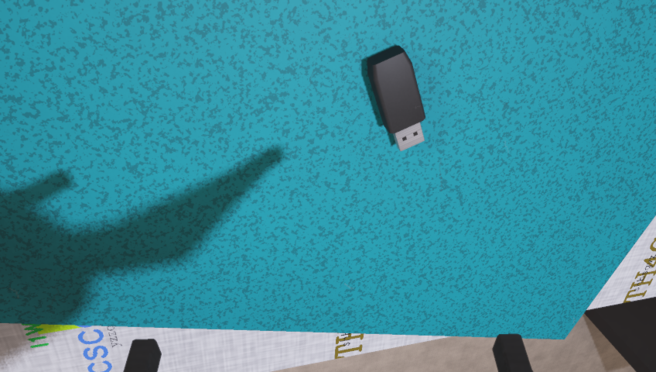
Give the depth of the USB stick at (397, 95) relative to the camera.
=> 21.6 cm
If you measured from the camera, would the point at (139, 13) or the point at (257, 193) be closer?
=> the point at (139, 13)
What's the camera's distance to the point at (181, 186)?
=> 22.4 cm
How far back from the lens is the point at (283, 290)?
=> 27.2 cm
